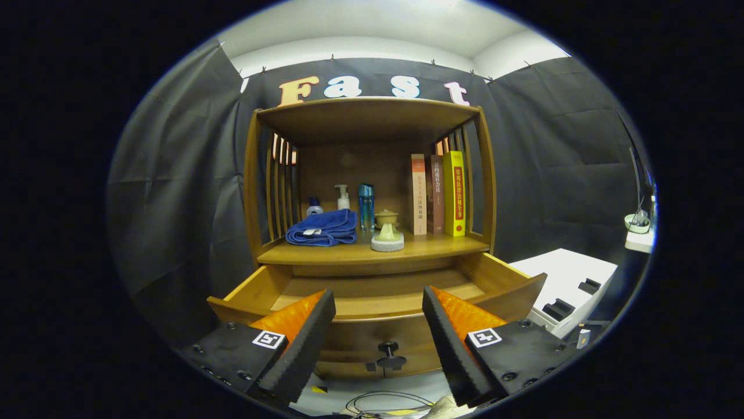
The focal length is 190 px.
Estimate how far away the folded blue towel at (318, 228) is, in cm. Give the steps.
True size ≈ 18.7 cm
Endpoints: (286, 232), (356, 225)
Size in pixels = √((356 - 286)² + (232 - 225)²) = 70 px
Distance from the camera = focal length · true size / size in pixels = 190 · 18.7 / 70 = 50.8 cm
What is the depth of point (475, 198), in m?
0.974
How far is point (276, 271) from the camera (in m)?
0.397
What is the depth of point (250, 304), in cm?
25.5
